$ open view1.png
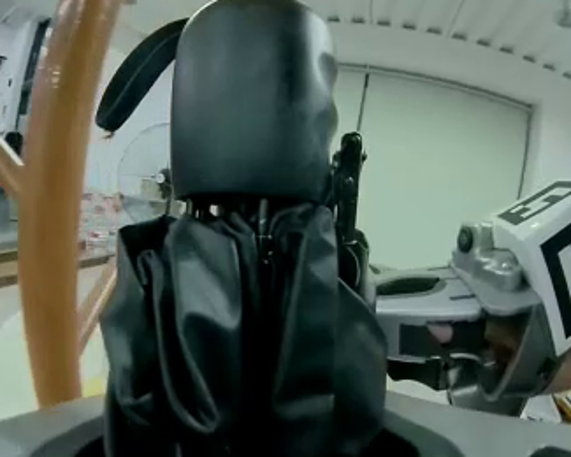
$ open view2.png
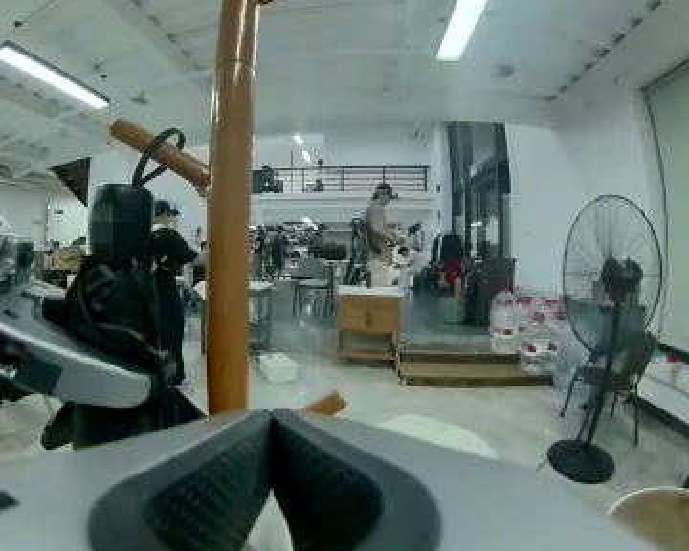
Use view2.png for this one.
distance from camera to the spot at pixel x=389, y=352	3.0 m
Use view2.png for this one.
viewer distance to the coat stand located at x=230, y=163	0.2 m
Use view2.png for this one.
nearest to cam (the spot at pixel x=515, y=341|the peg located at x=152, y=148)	The peg located at x=152, y=148
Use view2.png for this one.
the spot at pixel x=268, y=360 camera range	2.4 m
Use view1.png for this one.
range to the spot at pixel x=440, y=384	0.2 m
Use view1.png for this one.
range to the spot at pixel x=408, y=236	2.8 m
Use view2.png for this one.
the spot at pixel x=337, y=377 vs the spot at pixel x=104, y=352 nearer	The spot at pixel x=104, y=352
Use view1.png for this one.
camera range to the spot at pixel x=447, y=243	2.7 m
